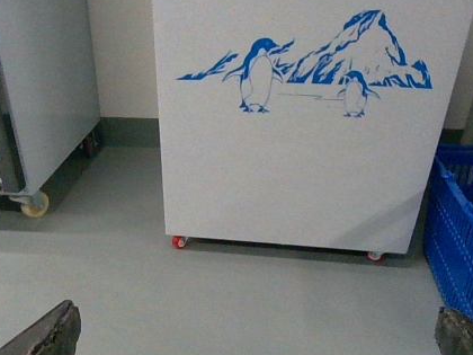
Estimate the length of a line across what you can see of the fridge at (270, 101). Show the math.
Actual span ≈ 48.4 cm
Endpoints: (158, 101), (448, 101)
Span in pixels = 448 - 158 = 290 px
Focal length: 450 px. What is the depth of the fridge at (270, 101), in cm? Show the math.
Distance = focal length × actual span / span in pixels = 450 × 48.4 / 290 = 75.1 cm
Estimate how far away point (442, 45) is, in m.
0.684
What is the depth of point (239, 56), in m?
0.727
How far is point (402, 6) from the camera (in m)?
0.665
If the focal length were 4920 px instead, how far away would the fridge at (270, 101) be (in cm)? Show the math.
Distance = focal length × actual span / span in pixels = 4920 × 48.4 / 290 = 821.1 cm
